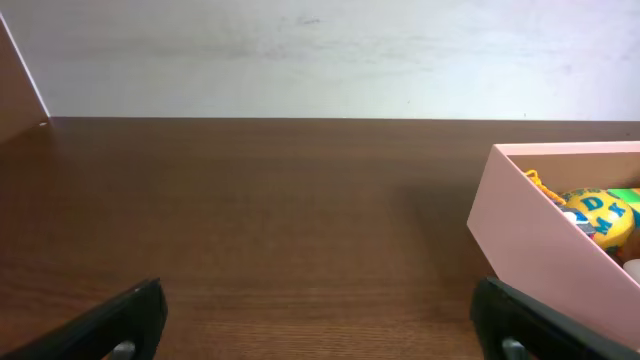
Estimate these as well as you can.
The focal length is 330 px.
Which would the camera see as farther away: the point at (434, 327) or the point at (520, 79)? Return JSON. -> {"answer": "point at (520, 79)"}
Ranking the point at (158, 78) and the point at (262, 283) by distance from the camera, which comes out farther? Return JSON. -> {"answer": "point at (158, 78)"}
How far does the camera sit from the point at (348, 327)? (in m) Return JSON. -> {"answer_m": 0.265}
